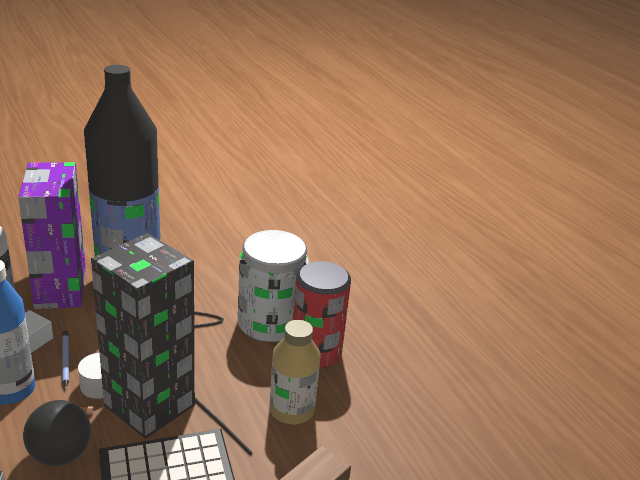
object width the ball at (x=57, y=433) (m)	0.064
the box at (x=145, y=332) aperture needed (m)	0.101
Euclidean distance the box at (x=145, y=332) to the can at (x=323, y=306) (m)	0.225
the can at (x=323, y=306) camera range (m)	0.906
